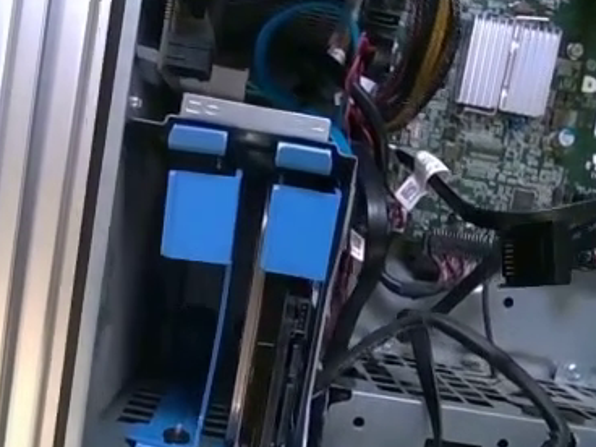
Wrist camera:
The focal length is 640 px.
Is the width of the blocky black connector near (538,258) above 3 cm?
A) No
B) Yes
A

